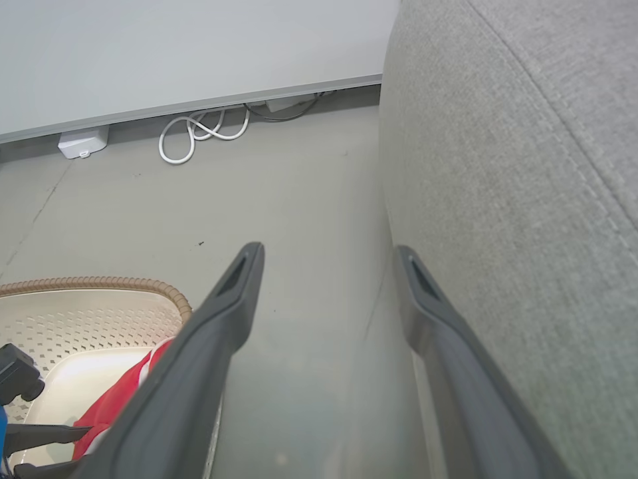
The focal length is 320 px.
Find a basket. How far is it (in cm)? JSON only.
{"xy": [60, 285], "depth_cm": 31.6}
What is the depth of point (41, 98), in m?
0.596
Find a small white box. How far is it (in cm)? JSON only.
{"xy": [84, 142], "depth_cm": 68.5}
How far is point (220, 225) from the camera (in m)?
0.544
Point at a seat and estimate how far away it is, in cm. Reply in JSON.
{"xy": [572, 200], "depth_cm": 10.8}
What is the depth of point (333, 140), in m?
0.645
